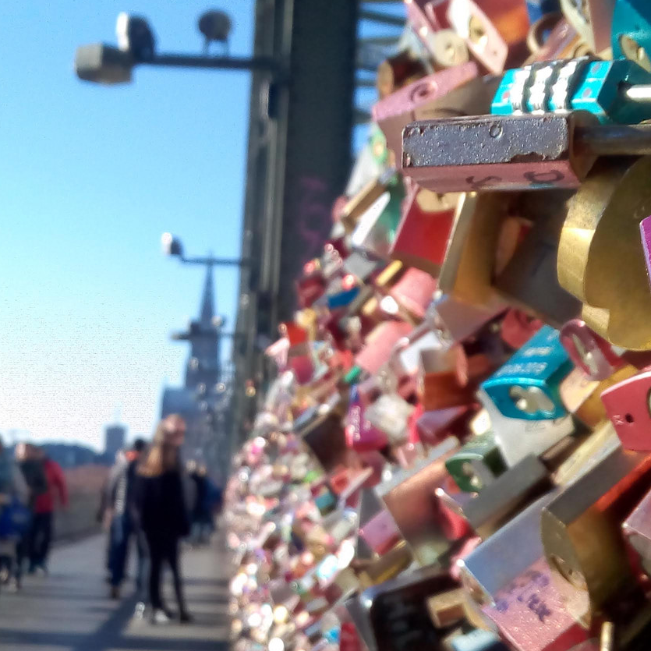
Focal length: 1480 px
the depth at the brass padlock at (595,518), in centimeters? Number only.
35.2

